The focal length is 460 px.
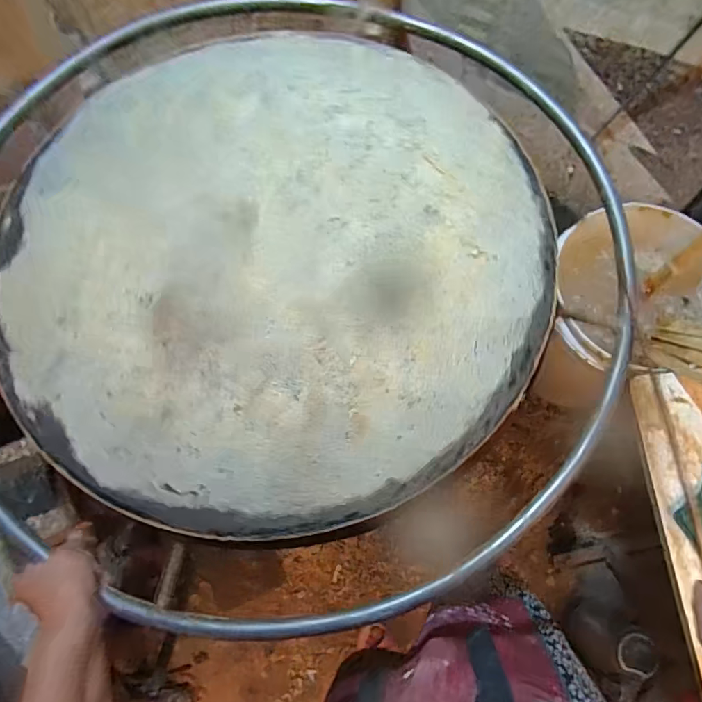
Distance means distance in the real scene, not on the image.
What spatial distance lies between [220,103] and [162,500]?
49.1 centimetres

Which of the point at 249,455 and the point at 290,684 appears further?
the point at 290,684

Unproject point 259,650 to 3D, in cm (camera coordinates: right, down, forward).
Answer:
(-23.6, 78.8, 117.7)

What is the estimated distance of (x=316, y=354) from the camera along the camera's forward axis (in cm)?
49.6

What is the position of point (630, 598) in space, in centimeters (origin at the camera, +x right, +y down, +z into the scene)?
(69.5, 61.6, 106.2)

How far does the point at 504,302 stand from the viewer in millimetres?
503

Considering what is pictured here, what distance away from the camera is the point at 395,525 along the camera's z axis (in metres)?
1.229

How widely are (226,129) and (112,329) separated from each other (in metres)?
0.285

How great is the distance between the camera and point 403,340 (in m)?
0.494

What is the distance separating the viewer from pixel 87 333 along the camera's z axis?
52.5cm

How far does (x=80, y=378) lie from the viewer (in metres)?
0.508

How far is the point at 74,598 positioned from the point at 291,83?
0.629 metres

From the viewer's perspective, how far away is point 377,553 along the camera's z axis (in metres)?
1.212

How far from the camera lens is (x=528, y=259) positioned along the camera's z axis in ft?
1.706

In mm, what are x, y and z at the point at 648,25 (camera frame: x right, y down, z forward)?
(413, -447, 649)

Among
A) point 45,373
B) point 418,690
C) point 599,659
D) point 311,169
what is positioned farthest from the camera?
point 599,659

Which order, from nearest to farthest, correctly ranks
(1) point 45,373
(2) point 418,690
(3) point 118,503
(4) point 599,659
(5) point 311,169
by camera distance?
1. (2) point 418,690
2. (3) point 118,503
3. (1) point 45,373
4. (5) point 311,169
5. (4) point 599,659

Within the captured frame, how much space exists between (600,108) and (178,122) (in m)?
0.656

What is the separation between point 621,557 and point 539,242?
988mm

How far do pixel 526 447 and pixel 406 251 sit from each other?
2.329 feet

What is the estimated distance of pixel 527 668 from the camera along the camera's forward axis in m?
0.451

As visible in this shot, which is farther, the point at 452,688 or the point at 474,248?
the point at 474,248

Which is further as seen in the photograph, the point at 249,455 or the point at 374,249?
the point at 374,249
